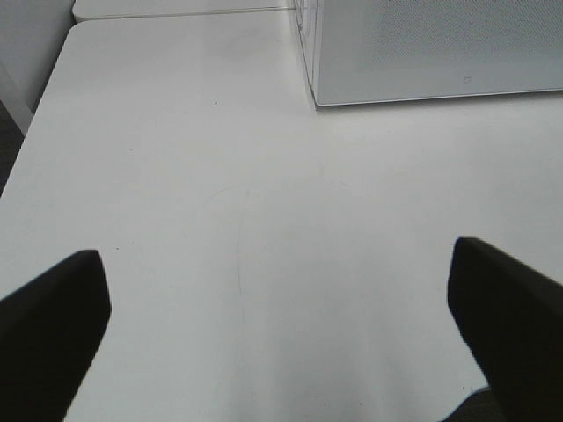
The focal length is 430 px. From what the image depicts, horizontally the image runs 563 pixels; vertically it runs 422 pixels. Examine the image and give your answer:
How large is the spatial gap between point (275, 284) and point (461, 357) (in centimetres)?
16.3

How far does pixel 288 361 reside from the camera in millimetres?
352

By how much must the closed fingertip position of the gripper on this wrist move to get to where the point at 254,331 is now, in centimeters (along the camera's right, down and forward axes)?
(-2.1, 8.6, 24.7)

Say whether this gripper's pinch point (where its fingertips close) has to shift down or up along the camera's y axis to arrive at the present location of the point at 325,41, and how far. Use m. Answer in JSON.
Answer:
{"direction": "up", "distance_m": 0.190}

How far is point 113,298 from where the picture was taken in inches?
15.33

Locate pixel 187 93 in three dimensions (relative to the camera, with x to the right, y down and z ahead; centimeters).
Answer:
(-12.0, -12.8, 56.7)

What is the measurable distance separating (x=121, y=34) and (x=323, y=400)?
22.69 inches

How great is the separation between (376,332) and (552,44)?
0.378m

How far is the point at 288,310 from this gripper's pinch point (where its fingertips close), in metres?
0.267

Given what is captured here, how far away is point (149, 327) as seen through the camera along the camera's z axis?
0.372 m

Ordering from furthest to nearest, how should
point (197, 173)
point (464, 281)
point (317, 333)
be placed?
point (197, 173)
point (317, 333)
point (464, 281)

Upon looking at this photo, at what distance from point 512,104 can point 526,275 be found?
519 mm

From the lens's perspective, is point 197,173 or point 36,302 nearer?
point 36,302

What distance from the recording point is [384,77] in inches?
19.85

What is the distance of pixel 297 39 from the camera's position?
641mm

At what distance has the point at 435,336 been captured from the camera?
36.3 centimetres

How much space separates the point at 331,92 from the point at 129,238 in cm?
27.8

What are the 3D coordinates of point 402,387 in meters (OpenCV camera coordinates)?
(0.095, 0.151, 0.338)

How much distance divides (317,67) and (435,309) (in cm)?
28.3

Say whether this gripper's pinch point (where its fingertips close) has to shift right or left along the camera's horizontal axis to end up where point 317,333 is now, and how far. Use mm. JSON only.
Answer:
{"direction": "right", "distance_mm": 31}

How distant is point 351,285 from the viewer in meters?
0.392

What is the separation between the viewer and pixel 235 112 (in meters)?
0.543

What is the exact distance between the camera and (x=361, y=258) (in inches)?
16.13

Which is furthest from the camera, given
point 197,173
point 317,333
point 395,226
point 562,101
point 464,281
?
point 562,101

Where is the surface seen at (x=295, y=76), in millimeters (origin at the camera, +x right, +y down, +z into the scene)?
(20, -154, 584)

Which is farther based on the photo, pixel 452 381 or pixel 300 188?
pixel 300 188

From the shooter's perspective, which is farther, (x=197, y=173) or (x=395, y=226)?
(x=197, y=173)
